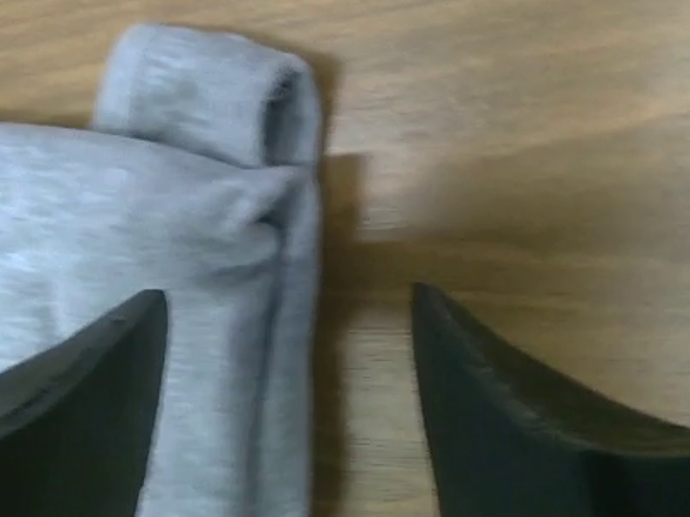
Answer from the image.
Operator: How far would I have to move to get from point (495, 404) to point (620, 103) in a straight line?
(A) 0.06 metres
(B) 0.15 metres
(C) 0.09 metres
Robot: C
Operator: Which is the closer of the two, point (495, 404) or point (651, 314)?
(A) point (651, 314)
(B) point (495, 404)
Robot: B
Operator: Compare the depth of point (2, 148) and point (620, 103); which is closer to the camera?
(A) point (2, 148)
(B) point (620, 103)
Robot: B
